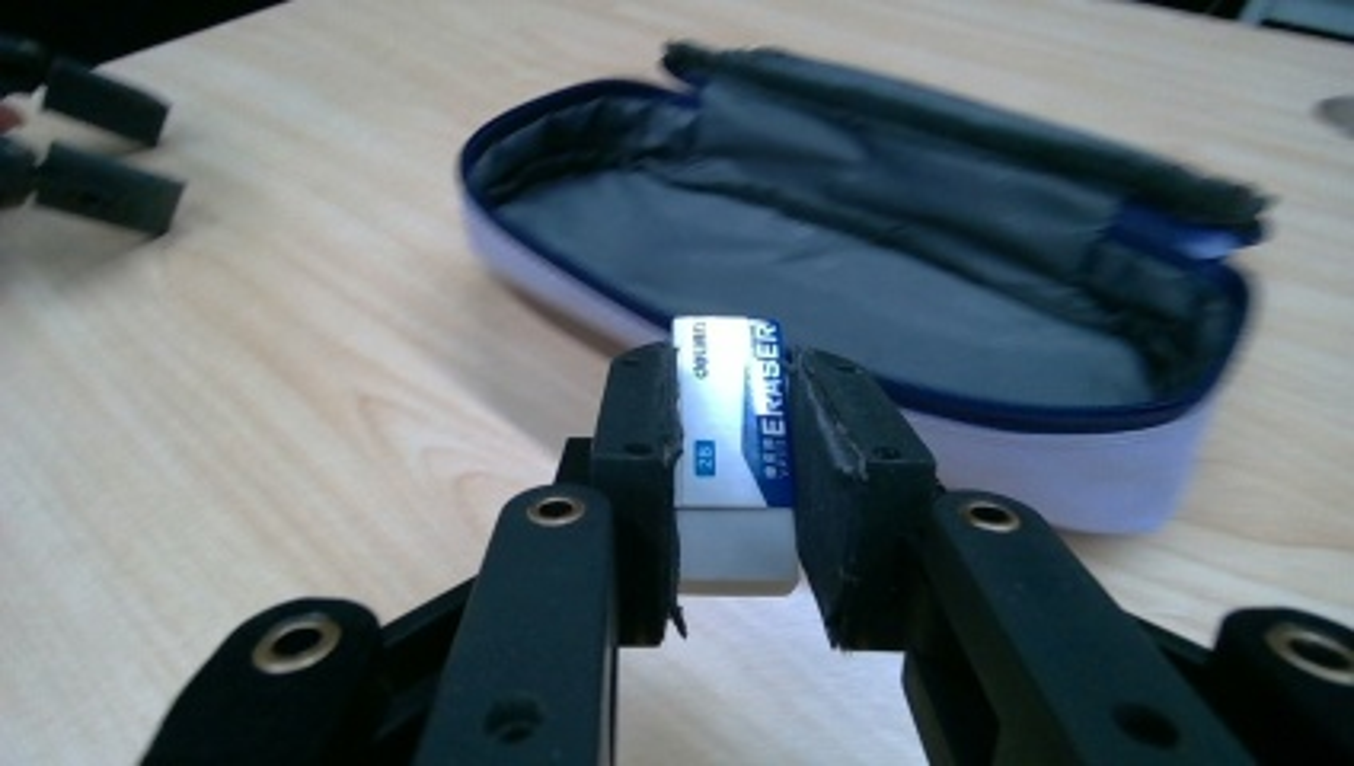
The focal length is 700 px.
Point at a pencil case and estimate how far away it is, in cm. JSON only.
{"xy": [966, 247], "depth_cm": 23.0}
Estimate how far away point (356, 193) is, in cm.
28.8
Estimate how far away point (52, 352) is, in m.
0.228
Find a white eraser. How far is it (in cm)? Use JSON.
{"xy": [736, 473], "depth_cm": 9.5}
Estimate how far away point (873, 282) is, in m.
0.230
